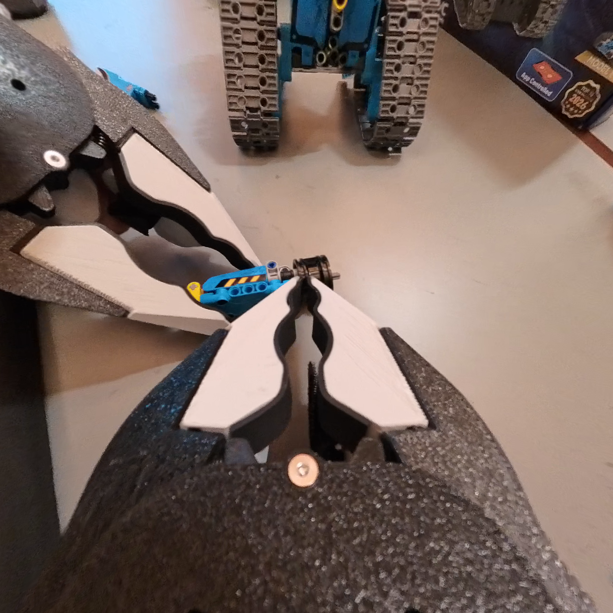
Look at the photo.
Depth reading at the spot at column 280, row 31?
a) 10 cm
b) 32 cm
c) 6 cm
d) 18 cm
d) 18 cm
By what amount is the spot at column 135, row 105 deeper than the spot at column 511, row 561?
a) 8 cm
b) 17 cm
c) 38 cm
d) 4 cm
a) 8 cm
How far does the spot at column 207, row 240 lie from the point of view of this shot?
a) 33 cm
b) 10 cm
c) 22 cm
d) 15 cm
d) 15 cm
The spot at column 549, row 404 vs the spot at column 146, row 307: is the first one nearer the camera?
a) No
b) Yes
a) No
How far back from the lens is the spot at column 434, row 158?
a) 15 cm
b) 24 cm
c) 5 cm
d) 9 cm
b) 24 cm
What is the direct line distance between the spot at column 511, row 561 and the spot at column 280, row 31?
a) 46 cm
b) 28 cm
b) 28 cm
